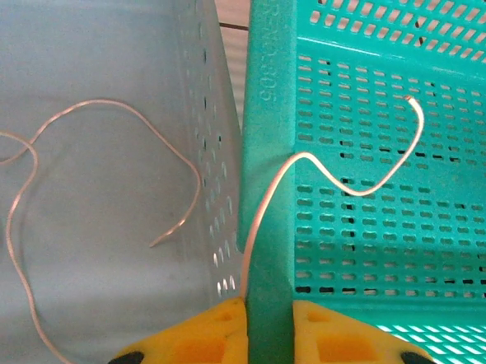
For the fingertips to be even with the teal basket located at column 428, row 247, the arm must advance 0.12 meters.
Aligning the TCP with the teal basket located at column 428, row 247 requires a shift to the right.
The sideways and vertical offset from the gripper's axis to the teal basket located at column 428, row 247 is 0.11 meters to the right and 0.06 meters down.
